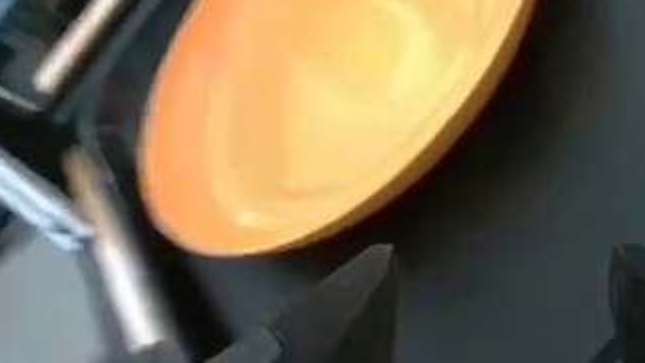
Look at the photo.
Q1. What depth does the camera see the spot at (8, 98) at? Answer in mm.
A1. I'd say 545 mm.

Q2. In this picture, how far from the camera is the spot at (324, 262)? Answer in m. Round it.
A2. It's roughly 0.29 m from the lens.

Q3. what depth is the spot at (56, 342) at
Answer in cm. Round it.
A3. Roughly 43 cm.

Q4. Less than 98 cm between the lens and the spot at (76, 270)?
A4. yes

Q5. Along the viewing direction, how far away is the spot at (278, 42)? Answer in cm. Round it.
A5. Estimated at 39 cm.

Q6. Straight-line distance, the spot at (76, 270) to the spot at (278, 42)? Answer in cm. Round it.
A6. 20 cm or so.

